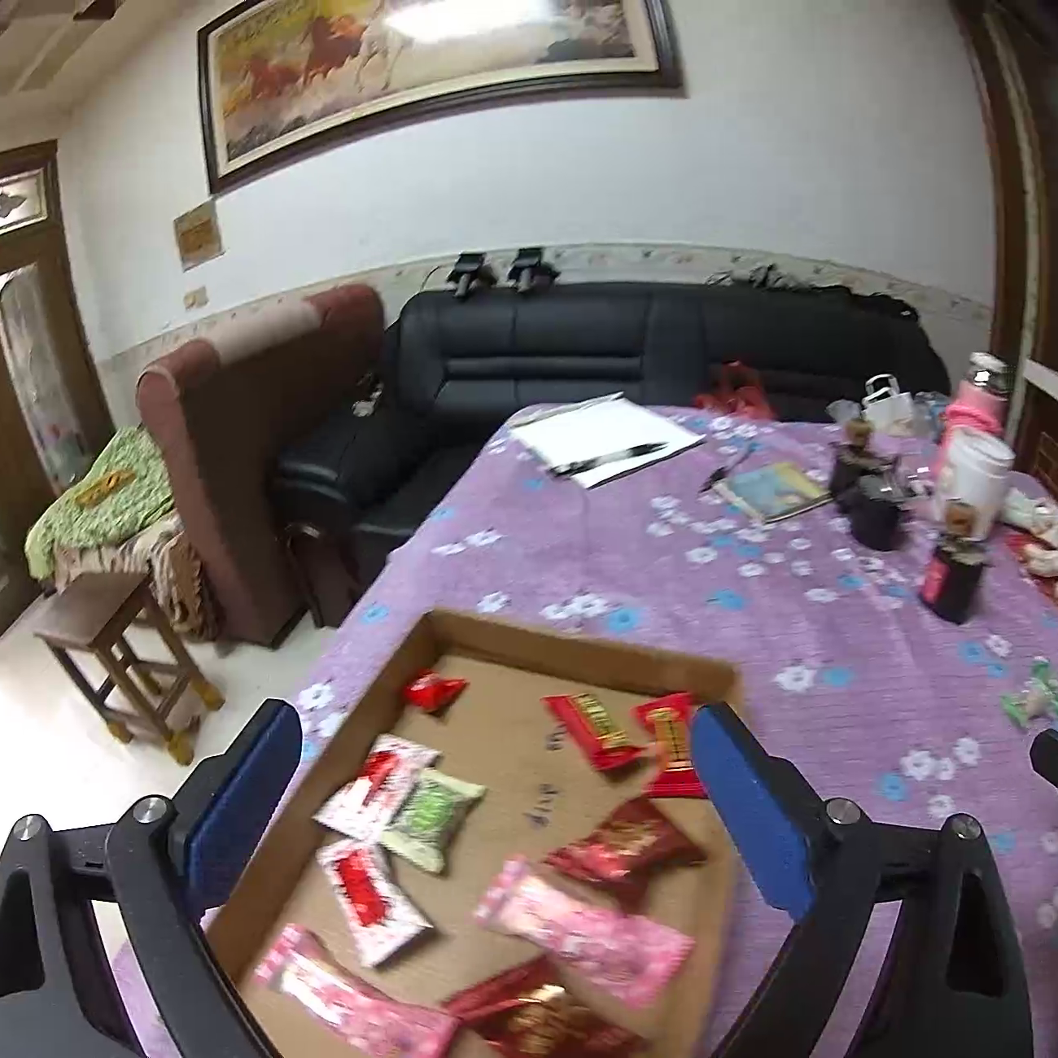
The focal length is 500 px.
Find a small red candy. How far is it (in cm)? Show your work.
Location: (428, 692)
Endpoints: (407, 685), (456, 698)
Size in pixels = √((456 - 407)² + (698 - 685)²) = 51 px
True size ≈ 3.1 cm
Depth = focal length × true size / size in pixels = 500 × 3.1 / 51 = 30.4 cm
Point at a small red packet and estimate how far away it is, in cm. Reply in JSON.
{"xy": [667, 718], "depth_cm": 26.3}
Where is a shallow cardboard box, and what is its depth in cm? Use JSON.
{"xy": [496, 736], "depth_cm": 28.0}
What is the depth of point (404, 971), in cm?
17.0
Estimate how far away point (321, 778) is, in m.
0.24
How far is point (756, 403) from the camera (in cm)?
101.8
